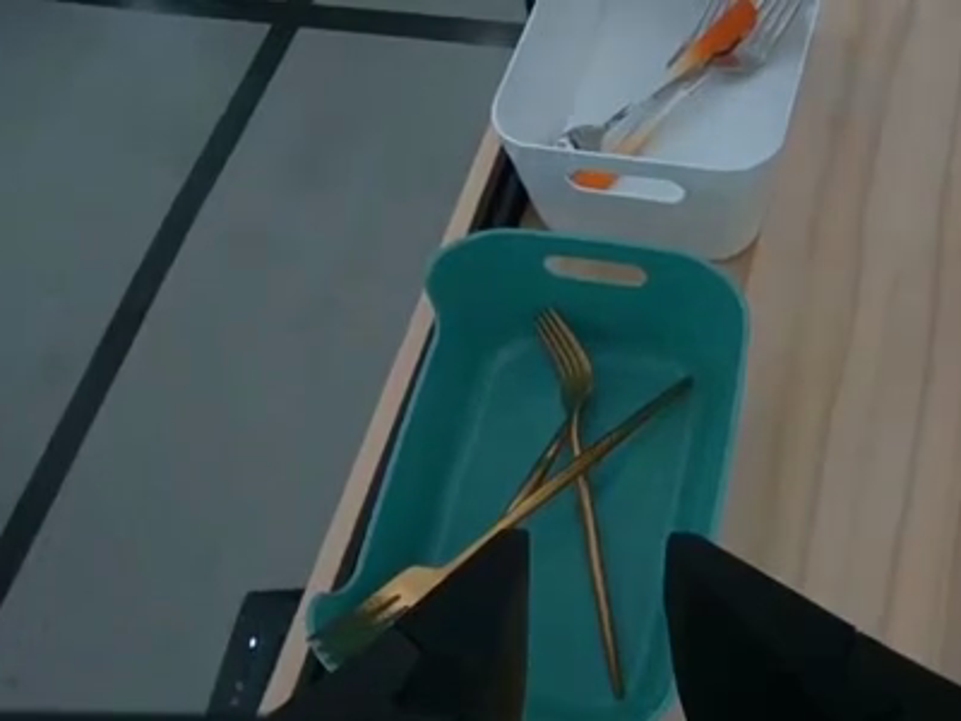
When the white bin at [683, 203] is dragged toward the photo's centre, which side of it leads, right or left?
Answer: Left
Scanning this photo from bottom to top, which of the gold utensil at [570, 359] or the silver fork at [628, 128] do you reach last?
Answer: The silver fork
